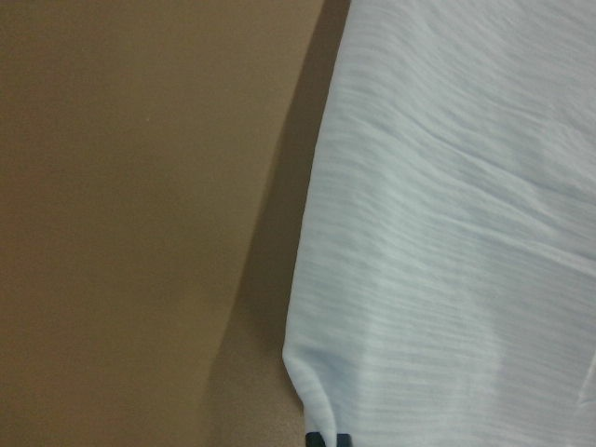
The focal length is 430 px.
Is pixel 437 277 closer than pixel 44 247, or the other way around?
pixel 44 247

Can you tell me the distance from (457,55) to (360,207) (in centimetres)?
8.5

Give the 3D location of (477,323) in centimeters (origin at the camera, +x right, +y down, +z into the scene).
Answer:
(8.4, 4.6, 20.2)

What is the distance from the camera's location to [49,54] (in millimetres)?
167

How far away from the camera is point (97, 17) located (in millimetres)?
170

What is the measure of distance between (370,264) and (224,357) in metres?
0.073

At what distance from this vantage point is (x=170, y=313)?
0.178m

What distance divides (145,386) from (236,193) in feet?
0.287

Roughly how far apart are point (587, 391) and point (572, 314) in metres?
0.041

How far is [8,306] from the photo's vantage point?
16.7 cm

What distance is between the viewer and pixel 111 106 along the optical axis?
172 mm

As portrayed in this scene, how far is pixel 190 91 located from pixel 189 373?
117 millimetres

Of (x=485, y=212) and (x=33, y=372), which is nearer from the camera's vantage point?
(x=33, y=372)

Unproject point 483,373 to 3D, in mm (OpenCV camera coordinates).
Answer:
(87, 70, 204)

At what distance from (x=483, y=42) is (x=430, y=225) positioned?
0.293 feet

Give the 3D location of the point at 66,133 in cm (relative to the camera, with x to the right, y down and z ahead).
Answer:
(-9.1, -3.6, 16.9)

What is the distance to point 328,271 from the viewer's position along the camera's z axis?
0.184 metres

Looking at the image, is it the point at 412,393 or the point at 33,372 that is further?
the point at 412,393

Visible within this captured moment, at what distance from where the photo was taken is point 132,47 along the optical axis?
17.3 centimetres

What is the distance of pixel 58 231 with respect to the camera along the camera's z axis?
0.170 meters

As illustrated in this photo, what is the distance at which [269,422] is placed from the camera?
0.187 meters
